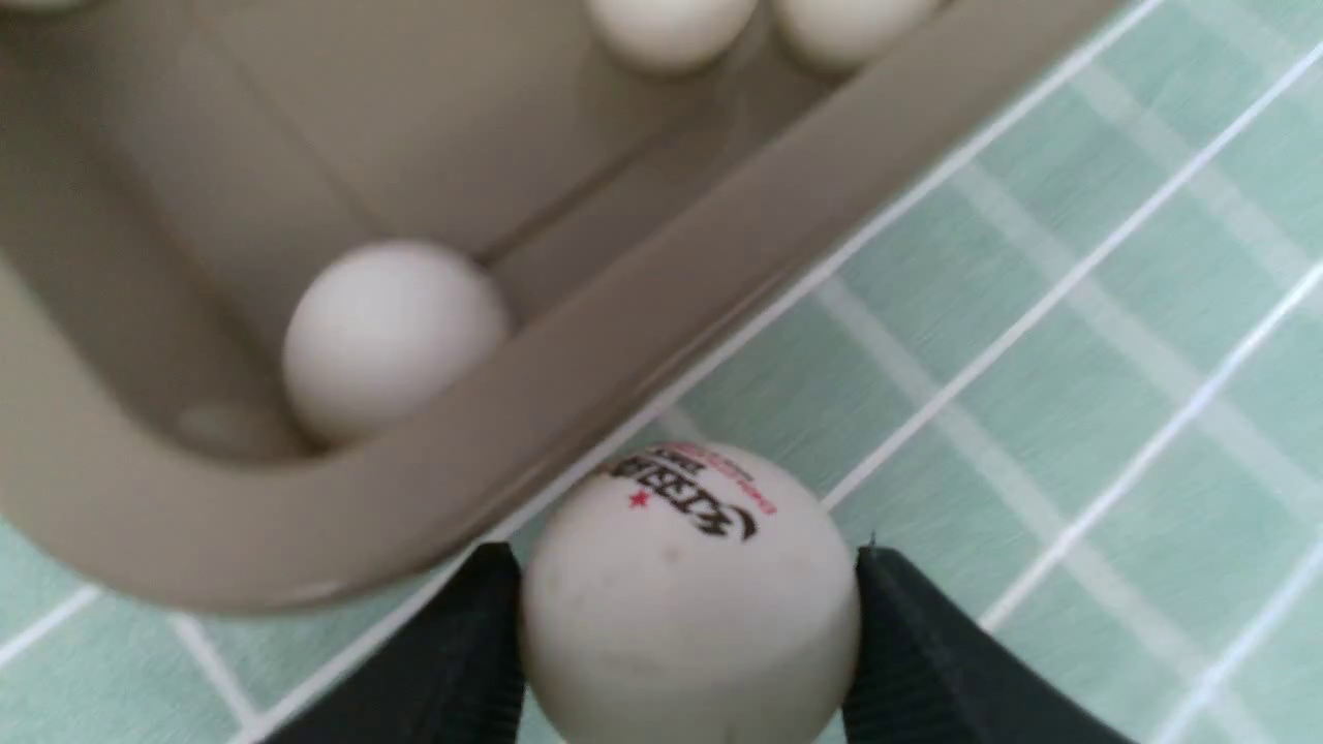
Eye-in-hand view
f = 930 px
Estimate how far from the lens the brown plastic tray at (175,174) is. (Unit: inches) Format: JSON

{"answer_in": 7.6}

